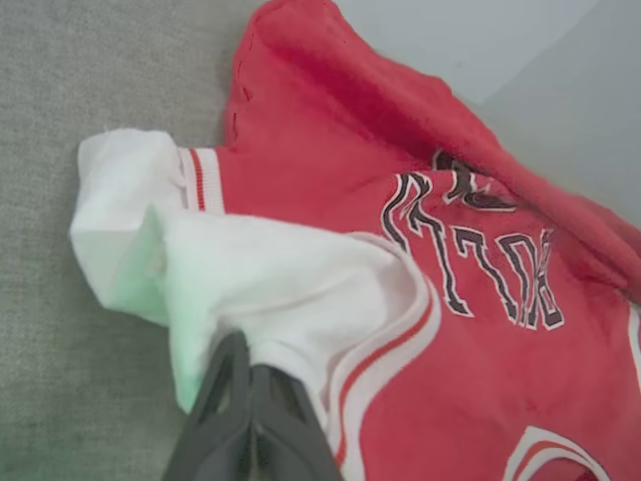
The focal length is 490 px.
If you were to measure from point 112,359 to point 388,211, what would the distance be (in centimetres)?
14.7

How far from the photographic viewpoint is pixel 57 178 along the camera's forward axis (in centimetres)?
14.4

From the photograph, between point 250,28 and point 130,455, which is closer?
point 130,455

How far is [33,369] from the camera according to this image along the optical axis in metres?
0.11

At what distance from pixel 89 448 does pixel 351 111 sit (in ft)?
0.64

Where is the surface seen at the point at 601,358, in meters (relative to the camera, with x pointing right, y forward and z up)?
(0.164, 0.303, -0.070)

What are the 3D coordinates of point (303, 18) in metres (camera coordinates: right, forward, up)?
(-0.009, 0.236, 0.105)

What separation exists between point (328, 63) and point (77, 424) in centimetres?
19.0

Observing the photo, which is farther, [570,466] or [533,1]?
[533,1]

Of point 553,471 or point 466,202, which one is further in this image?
point 466,202

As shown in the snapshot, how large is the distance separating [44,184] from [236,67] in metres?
0.11

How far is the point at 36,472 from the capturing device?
4.14 inches

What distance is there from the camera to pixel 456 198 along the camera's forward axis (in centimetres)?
28.5

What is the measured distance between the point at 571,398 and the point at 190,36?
10.22 inches

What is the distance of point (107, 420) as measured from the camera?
0.12 metres

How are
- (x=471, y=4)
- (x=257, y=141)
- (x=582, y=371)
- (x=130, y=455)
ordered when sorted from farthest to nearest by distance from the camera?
(x=471, y=4), (x=582, y=371), (x=257, y=141), (x=130, y=455)

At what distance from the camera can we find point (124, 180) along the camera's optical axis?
0.455 feet

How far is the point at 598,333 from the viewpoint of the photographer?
1.039 feet

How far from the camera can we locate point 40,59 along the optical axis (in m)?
0.16

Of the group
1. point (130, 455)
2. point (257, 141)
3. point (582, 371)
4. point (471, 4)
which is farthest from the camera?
point (471, 4)

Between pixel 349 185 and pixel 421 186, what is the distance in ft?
0.16

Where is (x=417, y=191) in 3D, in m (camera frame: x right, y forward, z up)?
(0.048, 0.259, 0.025)

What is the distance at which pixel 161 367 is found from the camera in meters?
0.14
